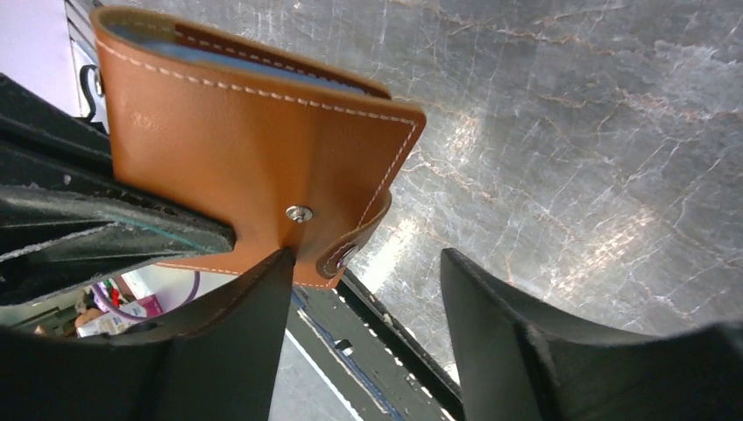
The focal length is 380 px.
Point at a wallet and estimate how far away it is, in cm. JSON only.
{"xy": [269, 139], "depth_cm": 10.1}
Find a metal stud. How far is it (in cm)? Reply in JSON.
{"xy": [298, 212], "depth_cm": 12.6}
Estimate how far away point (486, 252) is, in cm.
24.0
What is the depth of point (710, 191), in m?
0.160
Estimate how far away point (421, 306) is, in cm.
29.3
